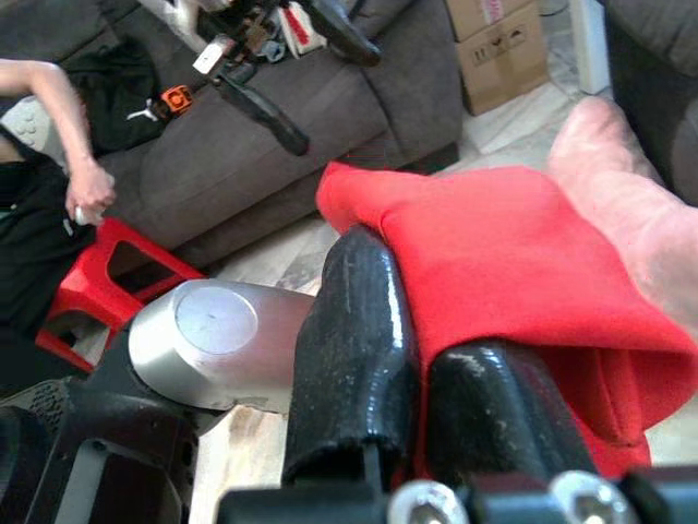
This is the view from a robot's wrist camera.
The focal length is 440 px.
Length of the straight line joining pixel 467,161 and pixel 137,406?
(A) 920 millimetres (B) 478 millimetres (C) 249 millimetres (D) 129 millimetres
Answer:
(A) 920 millimetres
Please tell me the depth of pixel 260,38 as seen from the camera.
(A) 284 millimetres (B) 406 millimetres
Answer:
(A) 284 millimetres
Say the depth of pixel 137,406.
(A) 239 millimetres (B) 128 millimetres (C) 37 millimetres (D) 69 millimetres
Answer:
(A) 239 millimetres
